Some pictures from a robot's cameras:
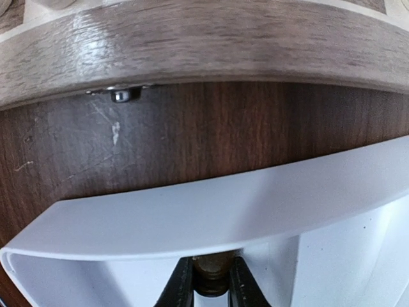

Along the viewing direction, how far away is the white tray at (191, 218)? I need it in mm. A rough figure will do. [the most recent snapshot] 59 mm
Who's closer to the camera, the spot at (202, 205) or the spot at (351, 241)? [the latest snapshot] the spot at (202, 205)
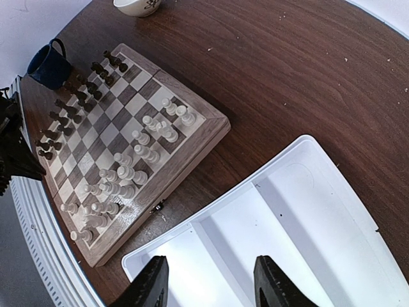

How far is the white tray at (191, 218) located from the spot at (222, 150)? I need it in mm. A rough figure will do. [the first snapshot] 32 mm
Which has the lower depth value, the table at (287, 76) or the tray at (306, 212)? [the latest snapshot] the tray
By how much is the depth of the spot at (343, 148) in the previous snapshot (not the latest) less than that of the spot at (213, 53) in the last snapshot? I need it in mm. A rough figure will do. 247 mm
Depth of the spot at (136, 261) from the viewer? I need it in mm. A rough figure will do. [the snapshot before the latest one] 92 mm
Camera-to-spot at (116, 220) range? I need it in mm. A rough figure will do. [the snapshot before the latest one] 62 mm
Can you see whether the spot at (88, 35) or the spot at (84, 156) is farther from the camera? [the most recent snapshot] the spot at (88, 35)
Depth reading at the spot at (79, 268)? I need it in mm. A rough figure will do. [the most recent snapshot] 285 mm
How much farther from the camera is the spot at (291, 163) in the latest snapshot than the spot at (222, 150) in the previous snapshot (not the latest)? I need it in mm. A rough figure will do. 168 mm
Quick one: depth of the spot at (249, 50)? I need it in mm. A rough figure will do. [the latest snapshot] 316 mm
